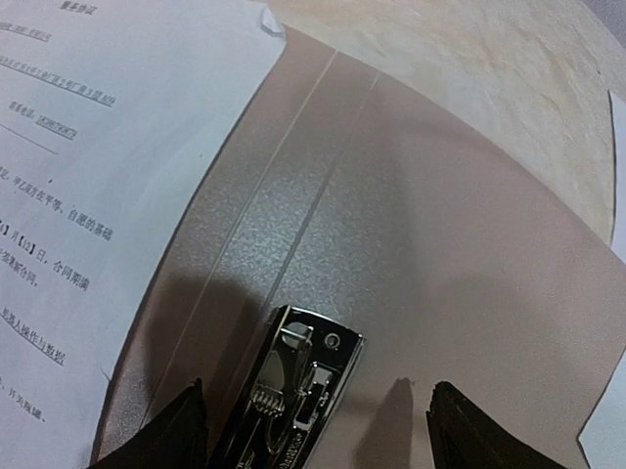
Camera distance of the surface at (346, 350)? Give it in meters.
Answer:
The camera sees the surface at (346, 350) at a depth of 0.097m.
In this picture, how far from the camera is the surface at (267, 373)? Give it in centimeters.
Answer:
The surface at (267, 373) has a depth from the camera of 9.2cm.
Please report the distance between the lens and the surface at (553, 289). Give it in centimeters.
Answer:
Relative to the camera, the surface at (553, 289) sits at a depth of 13.7cm.
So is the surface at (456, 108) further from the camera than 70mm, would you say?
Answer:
yes
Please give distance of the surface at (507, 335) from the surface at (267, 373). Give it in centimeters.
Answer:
The Euclidean distance from the surface at (507, 335) to the surface at (267, 373) measures 10.5cm.
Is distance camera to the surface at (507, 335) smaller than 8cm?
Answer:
no
